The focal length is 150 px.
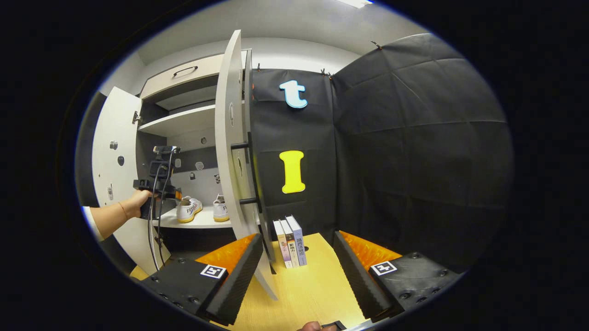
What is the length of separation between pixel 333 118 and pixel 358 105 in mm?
304

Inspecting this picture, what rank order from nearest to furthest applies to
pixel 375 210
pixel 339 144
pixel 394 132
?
pixel 394 132 < pixel 375 210 < pixel 339 144

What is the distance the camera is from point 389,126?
0.627 metres

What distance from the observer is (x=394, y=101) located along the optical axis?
54.6cm

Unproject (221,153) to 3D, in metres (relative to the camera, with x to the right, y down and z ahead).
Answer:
(-0.101, -0.024, 0.183)

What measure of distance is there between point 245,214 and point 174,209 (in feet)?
2.109

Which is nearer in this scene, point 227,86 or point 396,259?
point 396,259

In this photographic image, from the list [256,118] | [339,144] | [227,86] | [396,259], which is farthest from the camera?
[339,144]

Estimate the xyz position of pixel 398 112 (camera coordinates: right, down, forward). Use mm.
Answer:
(508, -319, 547)

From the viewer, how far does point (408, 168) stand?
21.65 inches

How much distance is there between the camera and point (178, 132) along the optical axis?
0.558 m

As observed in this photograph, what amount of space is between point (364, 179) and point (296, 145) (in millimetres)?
535

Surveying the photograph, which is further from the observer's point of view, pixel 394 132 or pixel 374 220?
pixel 374 220

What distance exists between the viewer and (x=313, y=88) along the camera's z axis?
1042mm

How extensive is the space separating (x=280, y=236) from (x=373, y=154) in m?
0.697

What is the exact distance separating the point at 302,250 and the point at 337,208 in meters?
0.642

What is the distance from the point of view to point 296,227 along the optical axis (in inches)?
23.13

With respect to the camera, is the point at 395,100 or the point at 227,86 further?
the point at 395,100

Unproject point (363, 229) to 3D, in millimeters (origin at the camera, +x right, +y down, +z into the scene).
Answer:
(468, 470, 864)

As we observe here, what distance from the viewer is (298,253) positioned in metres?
0.619

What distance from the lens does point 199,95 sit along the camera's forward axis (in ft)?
1.688

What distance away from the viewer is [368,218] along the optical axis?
827mm

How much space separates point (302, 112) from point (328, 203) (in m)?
0.831
